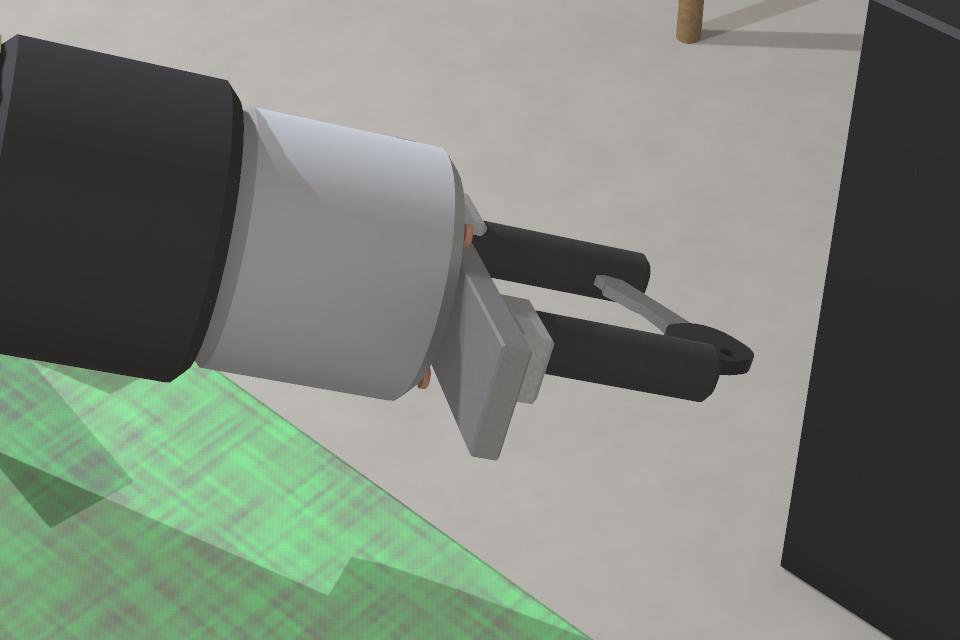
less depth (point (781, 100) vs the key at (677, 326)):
The key at (677, 326).
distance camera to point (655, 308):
1.4 feet.
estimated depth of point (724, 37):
7.1 feet.
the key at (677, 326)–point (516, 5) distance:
6.0 feet.
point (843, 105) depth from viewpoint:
6.8 feet.
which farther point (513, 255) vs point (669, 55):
Point (669, 55).
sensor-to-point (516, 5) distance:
7.3 feet.
